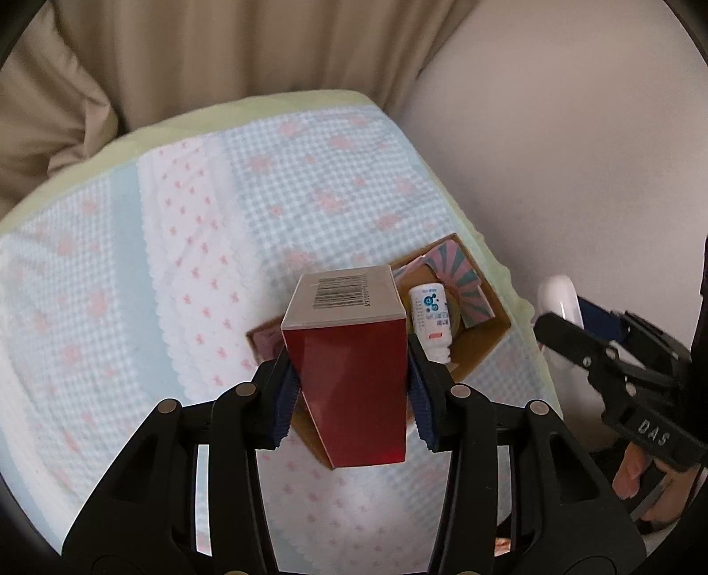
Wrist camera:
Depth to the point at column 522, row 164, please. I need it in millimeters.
511 mm
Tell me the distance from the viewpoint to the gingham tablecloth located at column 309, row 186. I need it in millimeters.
431 mm
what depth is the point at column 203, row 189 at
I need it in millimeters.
378 mm
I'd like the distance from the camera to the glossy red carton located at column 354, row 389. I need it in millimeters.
91 mm
